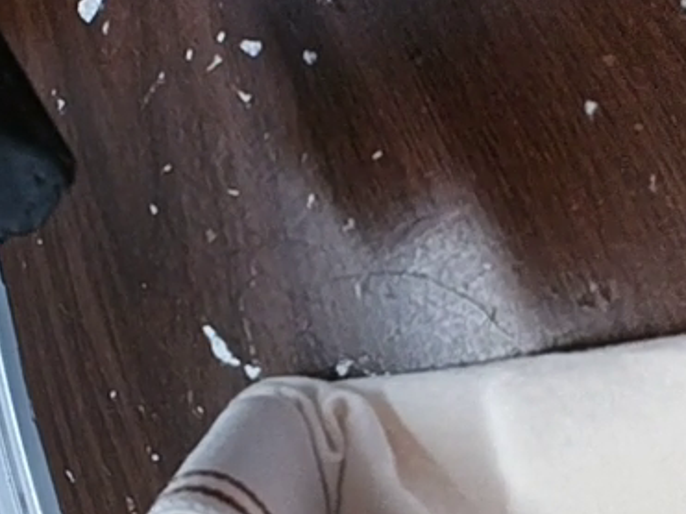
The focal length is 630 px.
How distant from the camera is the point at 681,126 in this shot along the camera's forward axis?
7.2 cm

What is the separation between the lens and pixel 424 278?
95mm

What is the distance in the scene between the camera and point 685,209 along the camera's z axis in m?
0.072

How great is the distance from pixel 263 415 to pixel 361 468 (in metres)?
0.017

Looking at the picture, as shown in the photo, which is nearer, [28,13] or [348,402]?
[348,402]

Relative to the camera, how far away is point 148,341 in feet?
0.448

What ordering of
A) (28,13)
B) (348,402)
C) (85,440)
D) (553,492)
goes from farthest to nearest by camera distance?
(28,13) > (85,440) > (348,402) > (553,492)

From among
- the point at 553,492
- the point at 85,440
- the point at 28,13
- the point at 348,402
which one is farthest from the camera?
the point at 28,13

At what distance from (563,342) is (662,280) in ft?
0.053

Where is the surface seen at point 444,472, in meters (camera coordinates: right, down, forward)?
(0.014, 0.029, 0.082)

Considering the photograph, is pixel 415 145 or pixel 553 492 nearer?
pixel 553 492

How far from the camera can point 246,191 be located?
118 mm

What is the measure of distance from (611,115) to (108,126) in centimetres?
11.9

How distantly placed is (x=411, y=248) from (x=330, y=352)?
0.023 meters

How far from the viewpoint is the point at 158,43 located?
0.447 ft

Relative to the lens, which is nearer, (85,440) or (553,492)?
(553,492)

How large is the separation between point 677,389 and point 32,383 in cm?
17.5

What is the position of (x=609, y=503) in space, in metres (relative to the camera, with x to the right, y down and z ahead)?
(0.033, 0.029, 0.069)

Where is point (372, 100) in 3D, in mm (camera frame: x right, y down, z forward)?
(5, -25, 101)

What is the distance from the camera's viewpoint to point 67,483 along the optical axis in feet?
0.534

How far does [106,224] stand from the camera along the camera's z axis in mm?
148

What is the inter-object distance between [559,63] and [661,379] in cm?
4.4

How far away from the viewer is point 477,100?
8.9cm
